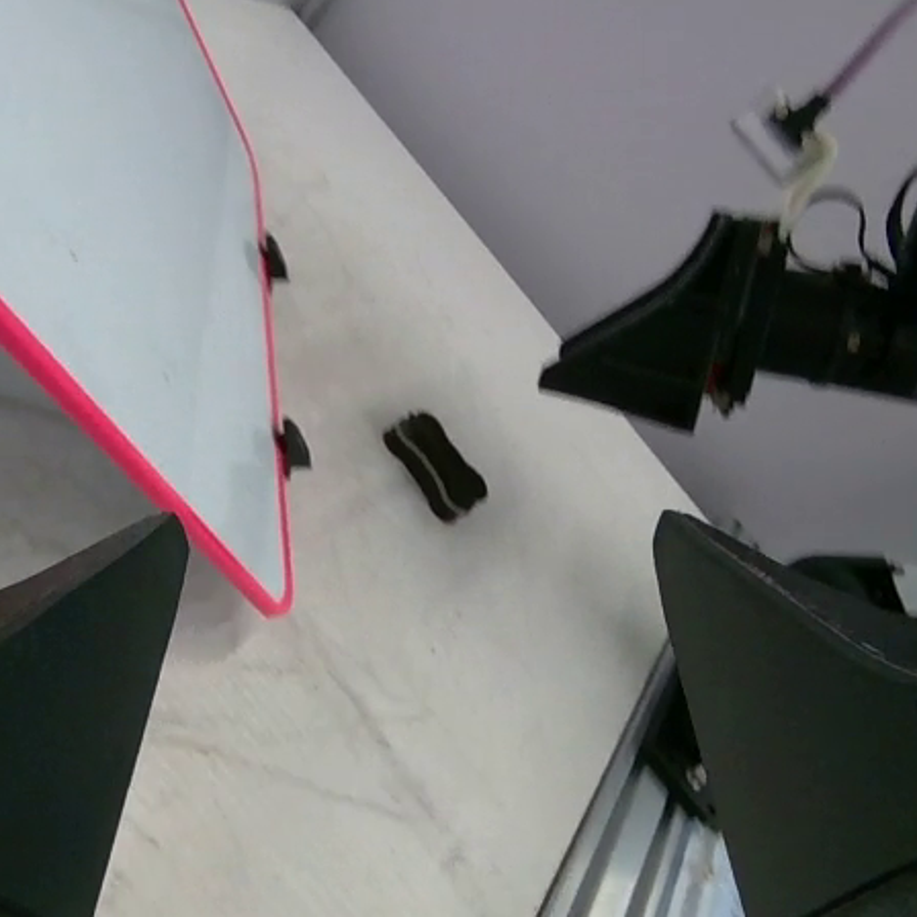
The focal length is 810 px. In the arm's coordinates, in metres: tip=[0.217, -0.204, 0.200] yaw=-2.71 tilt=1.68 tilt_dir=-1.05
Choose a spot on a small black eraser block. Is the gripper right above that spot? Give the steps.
Small black eraser block: pixel (451, 486)
Where the gripper would land: (45, 846)
Offset right in the picture ≈ 0.162 m
Offset up in the picture ≈ 0.247 m
Picture right, in the arm's axes = (cos(yaw), sin(yaw)) = (cos(-2.71), sin(-2.71)) = (-0.908, -0.418)
Picture up, in the arm's axes = (-sin(yaw), cos(yaw)) = (0.418, -0.908)
Move = offset right × picture right + offset up × picture up = 0.162 × (-0.908, -0.418) + 0.247 × (0.418, -0.908) = (-0.044, -0.292) m
Target = tip + move = (0.217, -0.204) + (-0.044, -0.292) = (0.173, -0.496) m
Distance to move = √((-0.044)² + (-0.292)²) = 0.295 m
Lined up (within 0.02 m)? 0.295 ≥ 0.02, so no
